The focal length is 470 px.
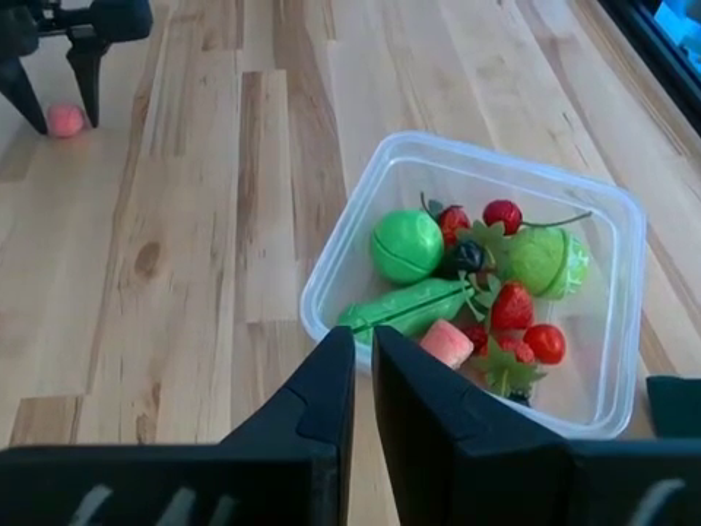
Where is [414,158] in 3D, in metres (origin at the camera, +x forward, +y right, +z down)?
(0.387, 0.050, -0.084)

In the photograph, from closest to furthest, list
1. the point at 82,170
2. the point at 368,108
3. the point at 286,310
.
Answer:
the point at 286,310
the point at 82,170
the point at 368,108

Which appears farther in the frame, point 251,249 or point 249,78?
point 249,78

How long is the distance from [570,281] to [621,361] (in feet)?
0.201

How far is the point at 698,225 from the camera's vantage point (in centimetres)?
42.9

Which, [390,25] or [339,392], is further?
[390,25]

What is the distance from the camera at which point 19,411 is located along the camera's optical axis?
303 millimetres

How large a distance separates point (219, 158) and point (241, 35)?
0.703 feet

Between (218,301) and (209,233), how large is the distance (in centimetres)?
6.9

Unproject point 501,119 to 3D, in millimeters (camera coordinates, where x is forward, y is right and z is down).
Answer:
(498, 154, -148)

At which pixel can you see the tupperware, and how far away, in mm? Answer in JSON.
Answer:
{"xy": [605, 219], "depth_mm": 343}

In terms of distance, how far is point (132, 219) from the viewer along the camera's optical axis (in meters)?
0.400

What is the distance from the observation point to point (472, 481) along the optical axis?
2.12 inches

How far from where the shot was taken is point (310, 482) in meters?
0.035

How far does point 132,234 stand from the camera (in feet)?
1.283

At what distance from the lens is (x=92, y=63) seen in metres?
0.371

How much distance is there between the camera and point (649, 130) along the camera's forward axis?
498 millimetres

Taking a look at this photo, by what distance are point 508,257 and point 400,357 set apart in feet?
0.899
